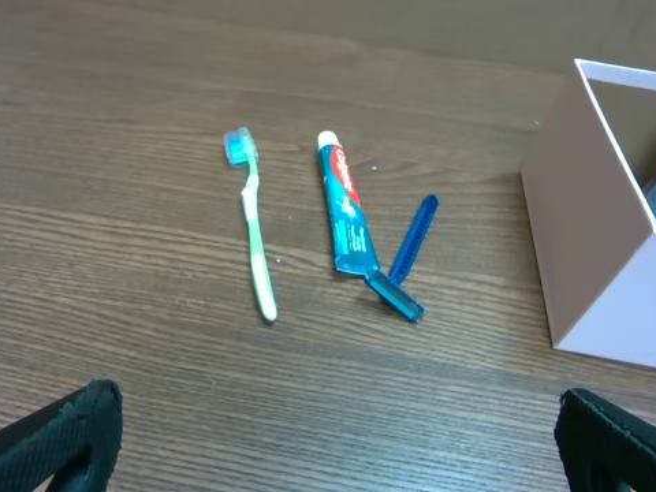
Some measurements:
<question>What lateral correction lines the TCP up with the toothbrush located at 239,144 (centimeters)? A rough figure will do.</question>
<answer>Roughly 9 cm to the left.</answer>
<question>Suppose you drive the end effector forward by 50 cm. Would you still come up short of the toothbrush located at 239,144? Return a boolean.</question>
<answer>False</answer>
